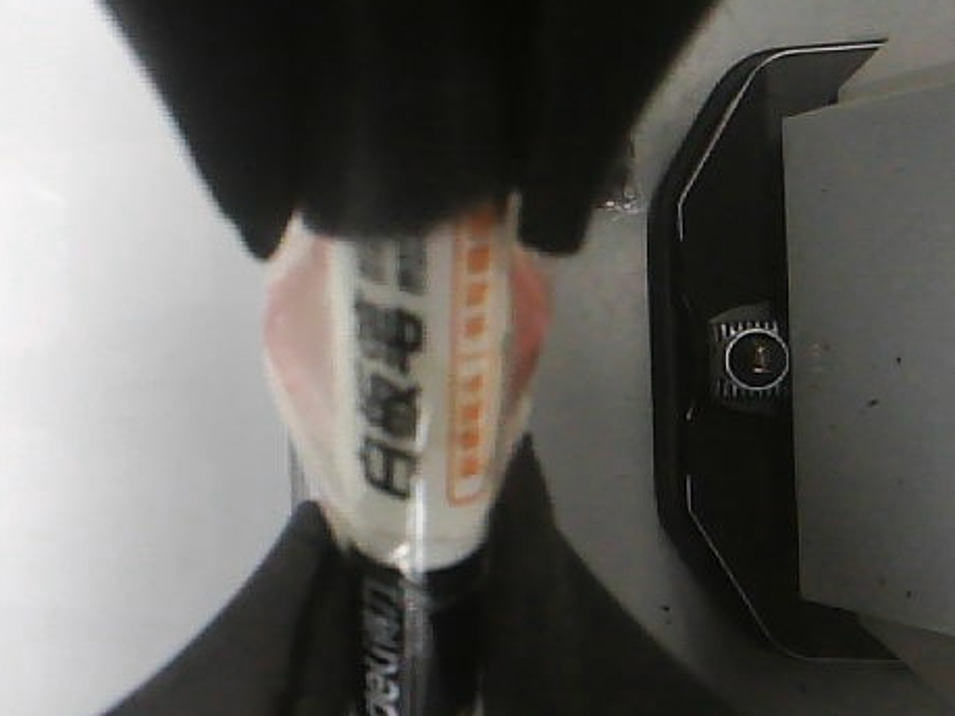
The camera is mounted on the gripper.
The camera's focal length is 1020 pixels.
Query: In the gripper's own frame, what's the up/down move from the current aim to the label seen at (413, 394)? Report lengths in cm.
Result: up 3.6
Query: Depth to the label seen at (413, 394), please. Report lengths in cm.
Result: 9.0
